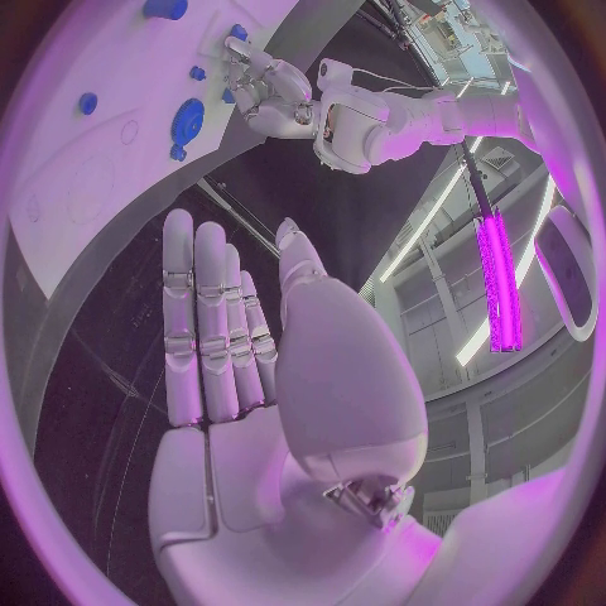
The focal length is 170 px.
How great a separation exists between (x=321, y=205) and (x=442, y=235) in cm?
282.9

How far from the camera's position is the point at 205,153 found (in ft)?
0.897

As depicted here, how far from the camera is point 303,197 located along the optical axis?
1085 mm

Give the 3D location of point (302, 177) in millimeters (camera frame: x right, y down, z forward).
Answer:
(30, -662, 1011)

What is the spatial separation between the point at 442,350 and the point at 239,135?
301.2 cm

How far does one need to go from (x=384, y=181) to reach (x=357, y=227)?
360 mm

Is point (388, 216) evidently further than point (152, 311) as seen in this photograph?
Yes

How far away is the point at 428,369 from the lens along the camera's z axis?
2.069 m

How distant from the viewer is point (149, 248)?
57.1cm

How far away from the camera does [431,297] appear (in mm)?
2263

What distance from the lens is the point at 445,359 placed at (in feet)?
6.333

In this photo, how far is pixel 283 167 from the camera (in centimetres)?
96.3

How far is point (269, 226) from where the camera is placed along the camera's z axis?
1.156 m

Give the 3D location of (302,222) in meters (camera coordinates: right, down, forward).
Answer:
(0.033, -0.458, 1.171)

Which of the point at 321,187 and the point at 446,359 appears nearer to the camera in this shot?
the point at 321,187

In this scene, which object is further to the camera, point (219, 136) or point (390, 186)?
point (390, 186)

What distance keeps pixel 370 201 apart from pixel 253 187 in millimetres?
849

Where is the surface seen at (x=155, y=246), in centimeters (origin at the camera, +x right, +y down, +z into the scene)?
(-63.5, -20.1, 59.2)

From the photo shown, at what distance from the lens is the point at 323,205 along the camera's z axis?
44.28 inches

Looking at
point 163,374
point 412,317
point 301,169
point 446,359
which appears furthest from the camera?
point 412,317

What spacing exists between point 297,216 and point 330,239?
29.6 centimetres

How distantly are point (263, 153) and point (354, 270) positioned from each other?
1040 mm

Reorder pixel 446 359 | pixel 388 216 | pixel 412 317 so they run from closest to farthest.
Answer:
pixel 388 216 → pixel 446 359 → pixel 412 317
